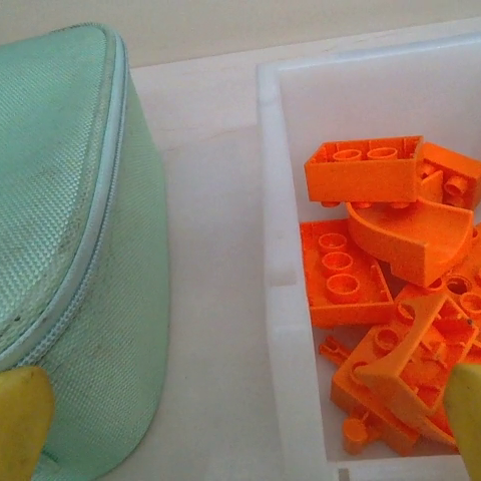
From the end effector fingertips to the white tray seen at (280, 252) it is 1.4 inches.
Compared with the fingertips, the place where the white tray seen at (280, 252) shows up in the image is higher.
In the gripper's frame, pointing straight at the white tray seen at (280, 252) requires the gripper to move up.
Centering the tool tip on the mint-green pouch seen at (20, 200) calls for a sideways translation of 2.6 inches to the left.
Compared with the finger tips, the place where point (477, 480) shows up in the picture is lower.
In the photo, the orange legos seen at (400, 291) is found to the right of the gripper.
